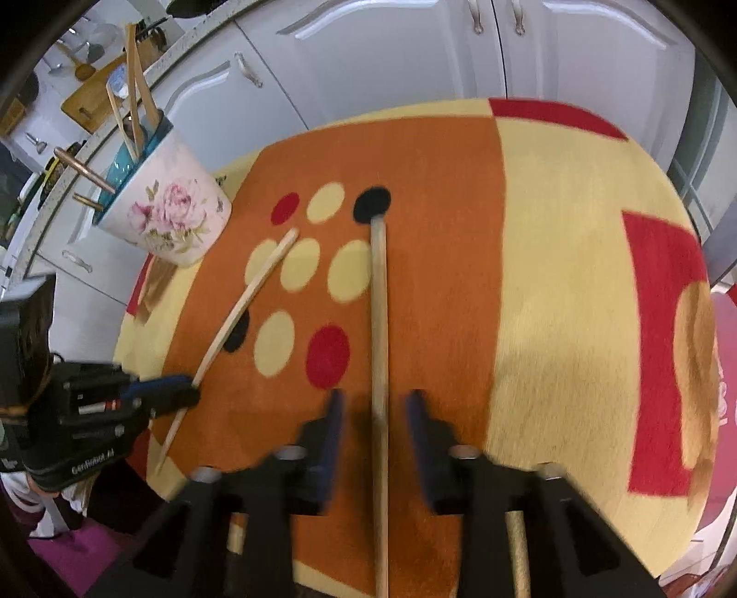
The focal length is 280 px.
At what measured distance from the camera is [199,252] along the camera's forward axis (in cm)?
23.2

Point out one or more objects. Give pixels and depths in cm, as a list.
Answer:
- white floral cup [170,215]: 18.2 cm
- patterned cloth [552,275]: 12.4 cm
- pale chopstick [246,296]: 18.7 cm
- darker brown chopstick [378,299]: 14.8 cm

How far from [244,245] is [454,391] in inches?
7.78

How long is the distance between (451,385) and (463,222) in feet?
0.31

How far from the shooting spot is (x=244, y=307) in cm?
18.7

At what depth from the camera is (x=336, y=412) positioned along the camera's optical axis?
101 mm

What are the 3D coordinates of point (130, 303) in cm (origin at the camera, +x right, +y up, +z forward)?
(-33.3, 3.2, 28.5)

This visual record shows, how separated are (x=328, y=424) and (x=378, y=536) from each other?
0.225ft

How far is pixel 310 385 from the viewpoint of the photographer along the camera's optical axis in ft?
0.49

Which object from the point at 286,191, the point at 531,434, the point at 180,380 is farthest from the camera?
the point at 286,191

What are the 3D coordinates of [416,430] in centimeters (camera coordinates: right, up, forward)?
(1.6, -3.7, 9.4)

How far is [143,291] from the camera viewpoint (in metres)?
0.28

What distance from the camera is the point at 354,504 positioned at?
0.12 meters

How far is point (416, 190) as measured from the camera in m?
0.17

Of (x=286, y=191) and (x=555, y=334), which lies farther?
(x=286, y=191)

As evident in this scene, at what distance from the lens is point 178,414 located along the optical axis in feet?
0.57

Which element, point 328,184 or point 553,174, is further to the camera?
point 328,184

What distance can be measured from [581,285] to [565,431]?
0.242ft
